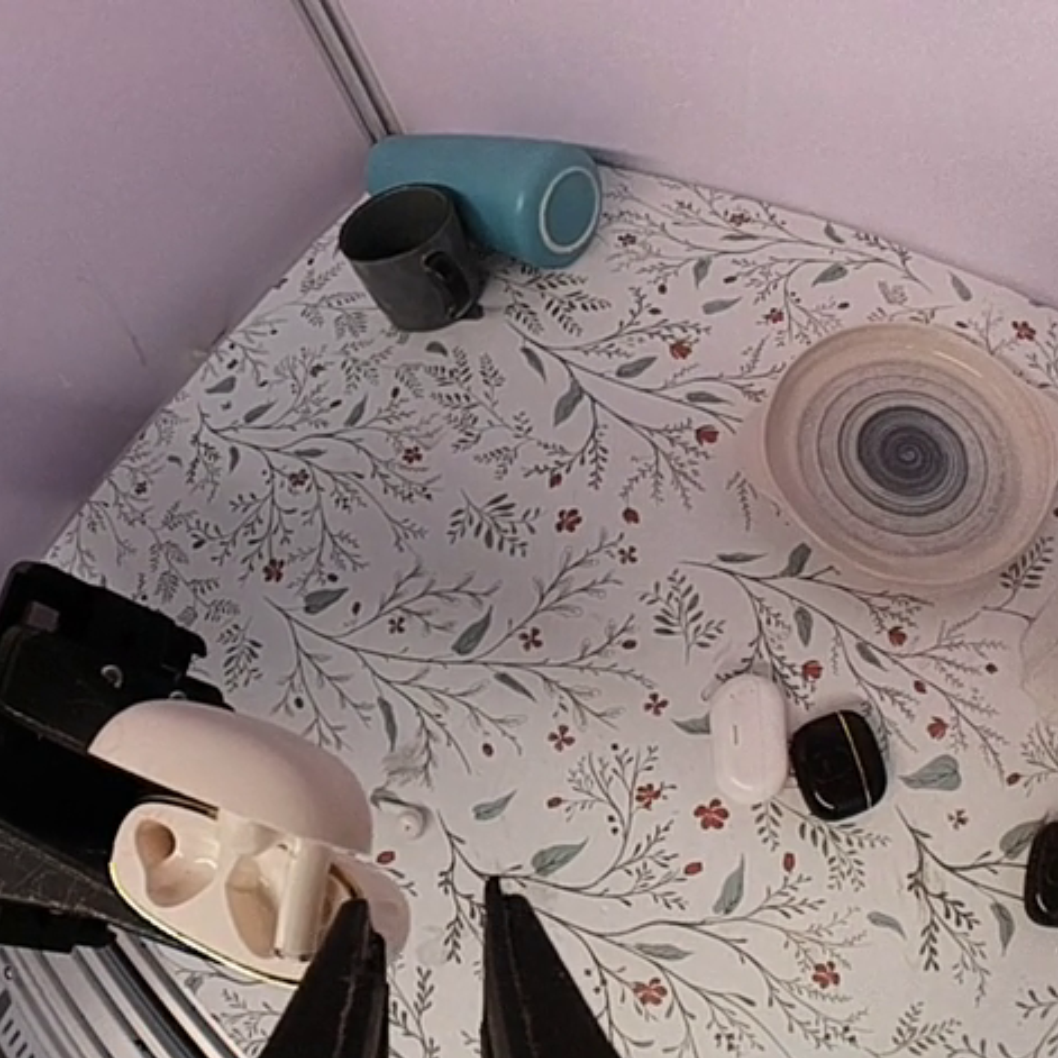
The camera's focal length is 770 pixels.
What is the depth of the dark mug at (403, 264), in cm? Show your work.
Real size: about 8.1 cm
Endpoints: (364, 282), (465, 238)
Apparent size = sqrt((465 - 364)^2 + (282 - 238)^2) = 110 px
Distance from the camera = focal length * real size / apparent size = 770 * 8.1 / 110 = 56.7 cm
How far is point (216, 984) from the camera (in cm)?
40.0
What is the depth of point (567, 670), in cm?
42.3
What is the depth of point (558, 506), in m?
0.476
